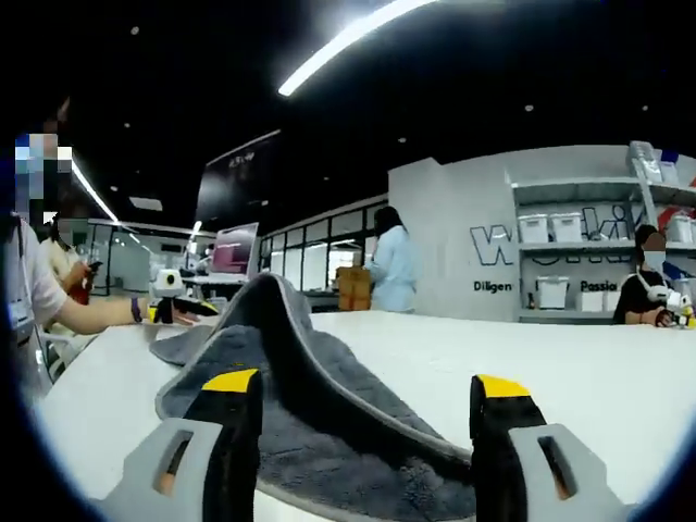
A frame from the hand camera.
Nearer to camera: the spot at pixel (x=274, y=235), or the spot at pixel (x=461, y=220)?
the spot at pixel (x=461, y=220)

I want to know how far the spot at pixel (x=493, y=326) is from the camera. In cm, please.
73 cm

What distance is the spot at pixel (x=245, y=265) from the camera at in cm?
86 cm

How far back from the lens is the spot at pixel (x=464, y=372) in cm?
32 cm

